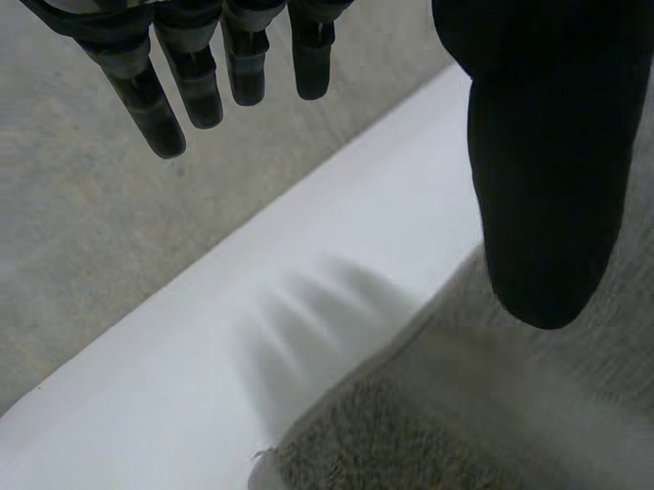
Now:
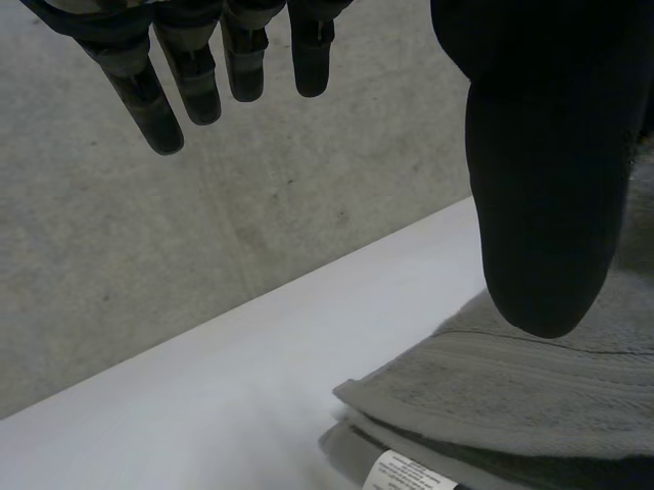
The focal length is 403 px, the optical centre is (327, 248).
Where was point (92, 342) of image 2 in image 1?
[180, 227]
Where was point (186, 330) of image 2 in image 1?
[278, 195]
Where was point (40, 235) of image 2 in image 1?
[79, 104]
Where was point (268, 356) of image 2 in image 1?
[421, 178]
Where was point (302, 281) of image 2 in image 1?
[400, 111]
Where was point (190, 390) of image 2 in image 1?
[334, 238]
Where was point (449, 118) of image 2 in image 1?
out of view
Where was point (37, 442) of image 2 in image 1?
[168, 332]
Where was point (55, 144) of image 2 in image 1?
out of view
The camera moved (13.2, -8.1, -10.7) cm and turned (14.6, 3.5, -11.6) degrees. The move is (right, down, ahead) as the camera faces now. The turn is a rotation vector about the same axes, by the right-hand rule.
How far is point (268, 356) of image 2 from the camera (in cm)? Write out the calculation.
In image 1: (421, 178)
Lens distortion: small
Without the rotation = (421, 178) rotated by (-14.6, -3.5, 11.6) degrees = (397, 299)
Parallax in x = 397 - 268 = 129 px
Pixels from centre = 397 - 327 = 70 px
Depth = (focal length × move right - pixels from centre × move ahead) / parallax = (403 × 13.2 - 70 × (-10.7)) / 129 = (5319.6 - (-749)) / 129 = 6068.6 / 129 = 47.0 cm
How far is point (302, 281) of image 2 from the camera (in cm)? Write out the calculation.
In image 1: (400, 111)
Lens distortion: small
Without the rotation = (400, 111) rotated by (-14.6, -3.5, 11.6) degrees = (387, 233)
Parallax in x = 387 - 302 = 85 px
Pixels from centre = 387 - 327 = 60 px
Depth = (focal length × move right - pixels from centre × move ahead) / parallax = (403 × 13.2 - 60 × (-10.7)) / 85 = (5319.6 - (-642)) / 85 = 5961.6 / 85 = 70.1 cm
